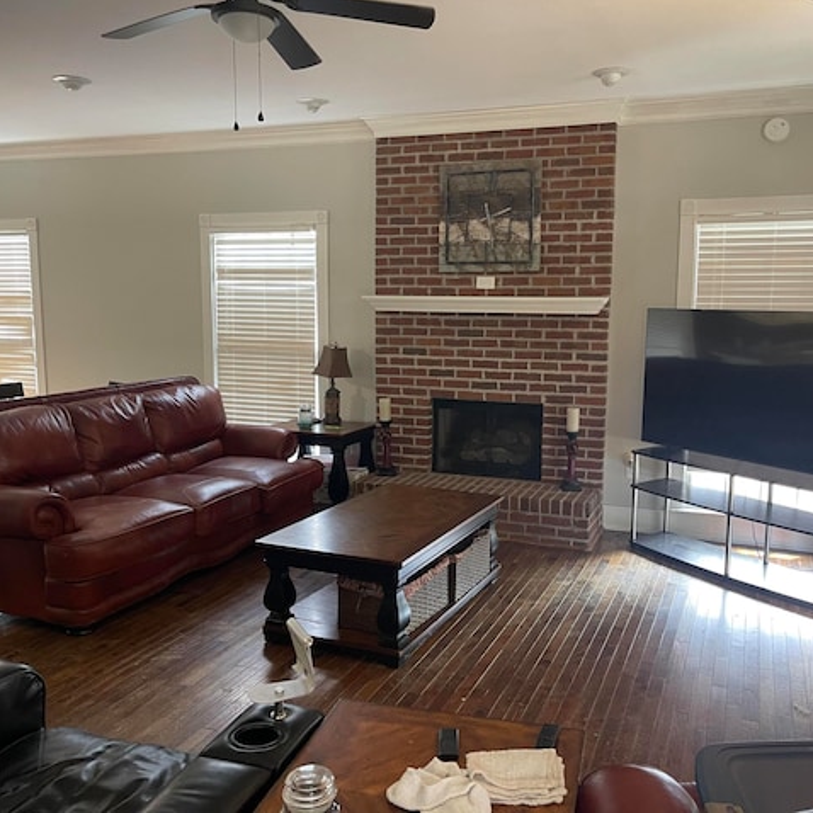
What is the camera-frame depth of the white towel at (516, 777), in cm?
166.2
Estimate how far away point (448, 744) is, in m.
1.77
